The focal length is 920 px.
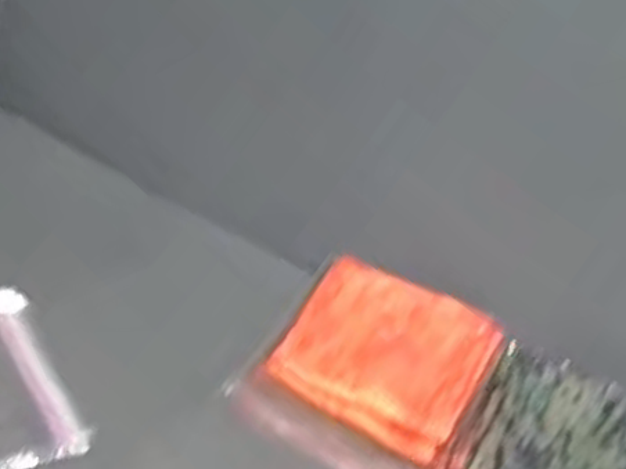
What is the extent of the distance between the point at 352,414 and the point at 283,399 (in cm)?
4.5

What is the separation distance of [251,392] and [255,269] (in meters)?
0.12

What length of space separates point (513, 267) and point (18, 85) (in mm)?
454

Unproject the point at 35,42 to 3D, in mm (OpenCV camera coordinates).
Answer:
(-249, -173, 805)

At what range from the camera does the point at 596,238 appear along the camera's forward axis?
76.2 cm

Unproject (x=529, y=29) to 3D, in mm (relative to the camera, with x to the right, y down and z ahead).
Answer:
(169, -161, 745)

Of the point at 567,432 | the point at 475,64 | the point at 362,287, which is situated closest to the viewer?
the point at 567,432

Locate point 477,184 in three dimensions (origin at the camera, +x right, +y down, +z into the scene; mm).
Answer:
(130, -40, 757)

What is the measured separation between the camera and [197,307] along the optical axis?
2.181 feet

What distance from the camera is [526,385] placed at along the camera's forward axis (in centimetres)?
63.2

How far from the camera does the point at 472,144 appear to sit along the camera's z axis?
75.3 cm

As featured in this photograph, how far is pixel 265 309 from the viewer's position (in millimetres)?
670

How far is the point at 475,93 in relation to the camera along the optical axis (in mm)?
747

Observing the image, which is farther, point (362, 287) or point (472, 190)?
point (472, 190)

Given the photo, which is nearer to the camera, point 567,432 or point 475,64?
point 567,432

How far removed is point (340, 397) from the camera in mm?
599

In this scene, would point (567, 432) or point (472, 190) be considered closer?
point (567, 432)

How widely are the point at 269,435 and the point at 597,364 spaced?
12.01 inches

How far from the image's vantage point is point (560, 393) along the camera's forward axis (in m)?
0.63

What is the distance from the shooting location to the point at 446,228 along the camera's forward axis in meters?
0.75

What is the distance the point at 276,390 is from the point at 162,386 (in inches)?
3.32

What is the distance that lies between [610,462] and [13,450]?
0.36 m

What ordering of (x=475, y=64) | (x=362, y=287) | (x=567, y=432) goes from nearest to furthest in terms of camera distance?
(x=567, y=432)
(x=362, y=287)
(x=475, y=64)
